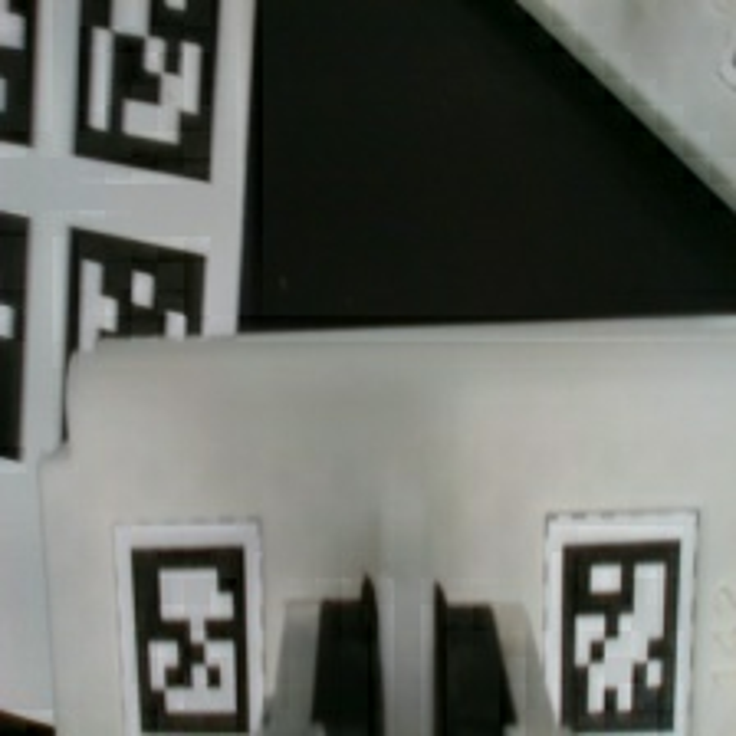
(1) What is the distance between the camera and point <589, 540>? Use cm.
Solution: Roughly 8.6 cm from the viewpoint.
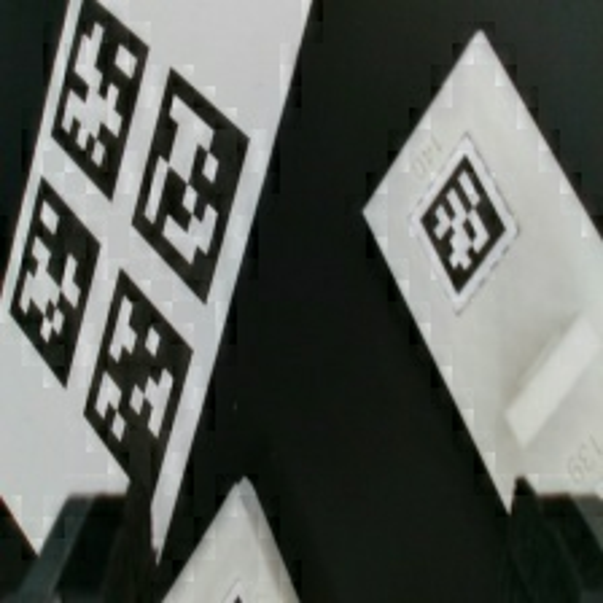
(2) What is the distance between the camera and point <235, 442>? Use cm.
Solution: Roughly 18.6 cm from the viewpoint.
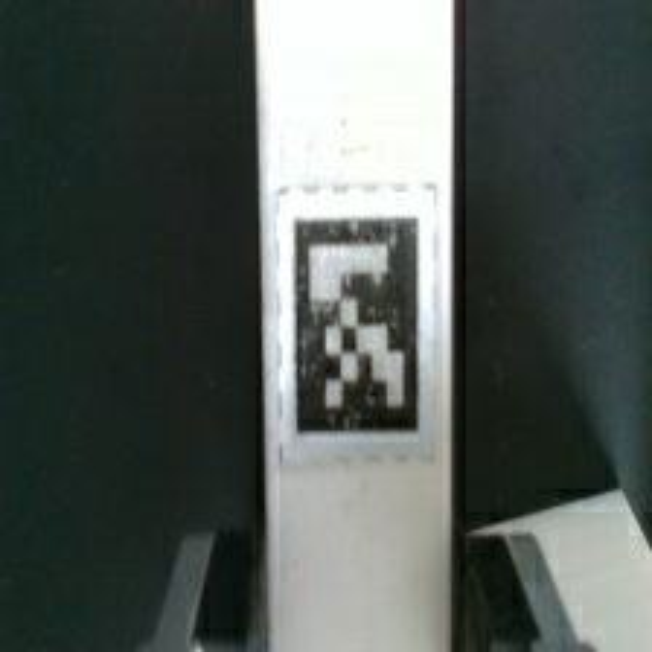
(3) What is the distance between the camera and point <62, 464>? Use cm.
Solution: Roughly 17.4 cm from the viewpoint.
